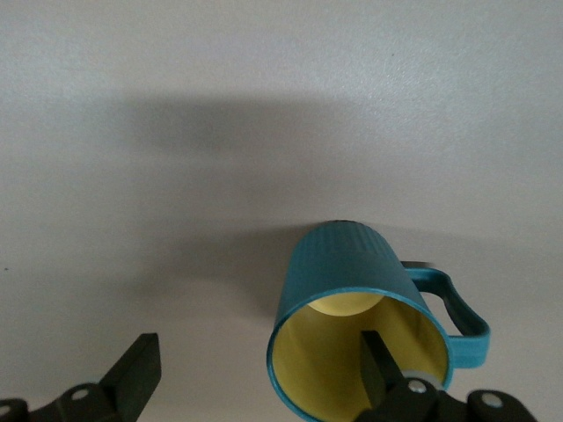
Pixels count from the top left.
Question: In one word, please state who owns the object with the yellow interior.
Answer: Unknown

Question: How far back from the lens is the cup at (344, 265)? Measure in m. Format: JSON
Answer: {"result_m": 0.17}

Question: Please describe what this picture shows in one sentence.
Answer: A teal-blue mug with a yellow interior lies on a plain, pale surface, with one black gripper finger reaching into its opening and another to its left.

Question: I'm wondering how far the surface at (301, 390) is from the cup at (344, 265). Measure in m. Format: JSON
Answer: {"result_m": 0.07}

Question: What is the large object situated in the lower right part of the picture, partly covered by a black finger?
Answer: A teal-blue mug

